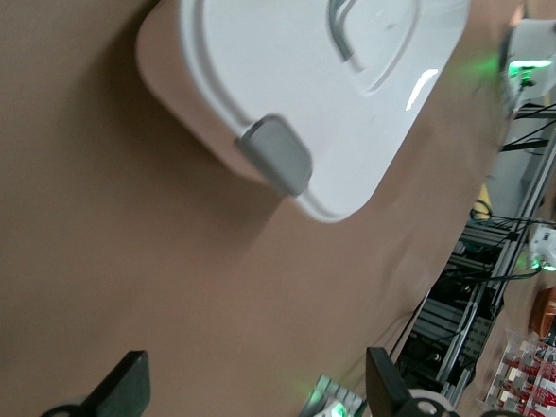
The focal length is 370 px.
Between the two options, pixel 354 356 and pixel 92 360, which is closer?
pixel 92 360

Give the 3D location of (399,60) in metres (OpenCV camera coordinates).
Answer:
(0.108, -0.132, 0.325)

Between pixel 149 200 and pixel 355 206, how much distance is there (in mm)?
198

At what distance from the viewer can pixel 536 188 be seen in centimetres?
158.4

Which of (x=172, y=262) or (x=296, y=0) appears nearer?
(x=296, y=0)

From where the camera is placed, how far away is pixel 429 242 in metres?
0.810

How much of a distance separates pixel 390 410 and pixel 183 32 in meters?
0.205

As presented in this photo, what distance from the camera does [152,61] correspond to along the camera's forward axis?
0.279 metres

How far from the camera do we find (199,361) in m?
0.438

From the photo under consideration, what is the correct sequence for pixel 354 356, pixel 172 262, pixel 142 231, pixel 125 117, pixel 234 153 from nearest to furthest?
pixel 234 153
pixel 125 117
pixel 142 231
pixel 172 262
pixel 354 356

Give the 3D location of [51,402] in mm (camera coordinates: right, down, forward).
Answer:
(-208, 178, 332)

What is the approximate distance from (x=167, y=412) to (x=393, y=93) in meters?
0.423

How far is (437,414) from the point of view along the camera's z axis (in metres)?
0.098

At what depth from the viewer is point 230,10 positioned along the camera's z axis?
0.211m

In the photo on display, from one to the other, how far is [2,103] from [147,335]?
9.80 inches

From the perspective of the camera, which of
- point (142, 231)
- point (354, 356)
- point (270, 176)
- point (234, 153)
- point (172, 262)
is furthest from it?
point (354, 356)

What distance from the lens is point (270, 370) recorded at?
52.7 centimetres

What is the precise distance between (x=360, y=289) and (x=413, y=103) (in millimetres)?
385

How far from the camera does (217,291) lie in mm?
437

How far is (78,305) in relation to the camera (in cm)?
33.4

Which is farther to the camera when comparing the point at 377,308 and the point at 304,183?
the point at 377,308

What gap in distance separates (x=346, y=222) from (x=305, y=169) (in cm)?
32.7

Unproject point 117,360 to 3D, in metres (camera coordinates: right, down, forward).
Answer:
(-0.163, 0.155, 0.368)
